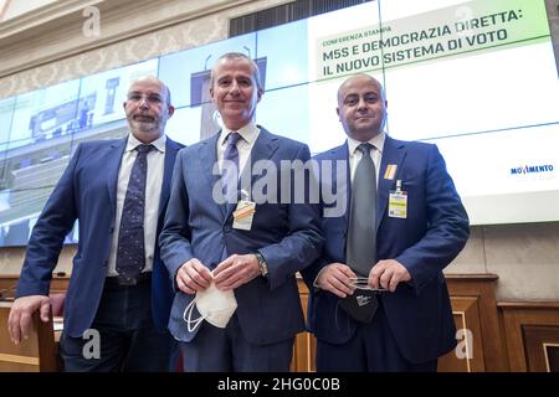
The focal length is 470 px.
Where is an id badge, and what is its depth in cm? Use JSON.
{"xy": [398, 202], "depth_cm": 149.3}
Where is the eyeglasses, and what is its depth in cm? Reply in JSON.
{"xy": [144, 98], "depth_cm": 171.1}
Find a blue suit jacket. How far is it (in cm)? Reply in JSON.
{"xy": [403, 246], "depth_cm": 146.1}
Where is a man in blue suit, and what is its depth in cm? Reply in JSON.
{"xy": [237, 235], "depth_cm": 134.7}
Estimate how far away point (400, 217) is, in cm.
148.3
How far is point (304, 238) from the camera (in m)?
1.340
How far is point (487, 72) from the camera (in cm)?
236.4
